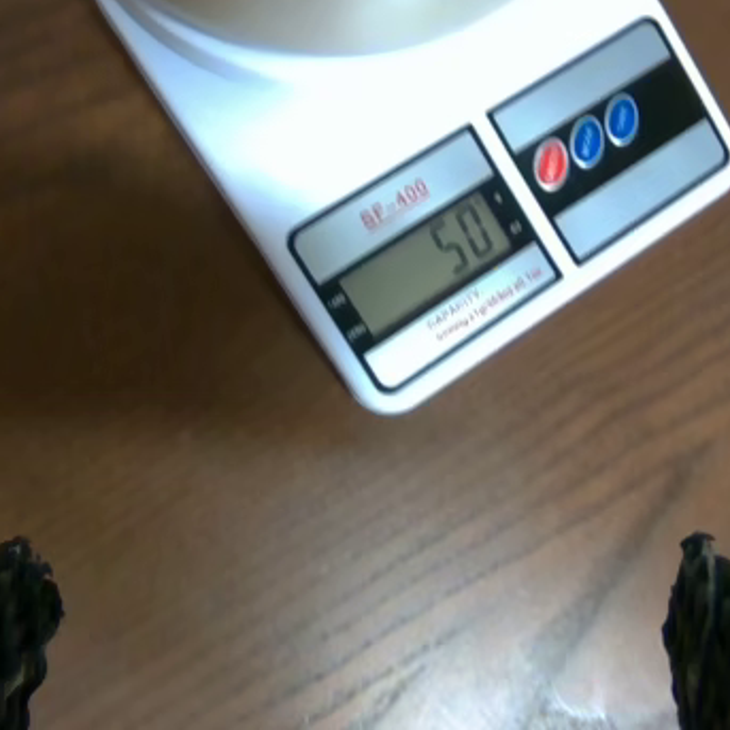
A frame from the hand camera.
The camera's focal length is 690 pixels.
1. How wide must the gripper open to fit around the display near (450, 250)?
Roughly 2.1 centimeters
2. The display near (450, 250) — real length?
Roughly 5.1 centimeters
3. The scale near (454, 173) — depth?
Roughly 20.7 centimeters
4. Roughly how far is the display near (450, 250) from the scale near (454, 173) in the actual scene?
Roughly 2.3 centimeters
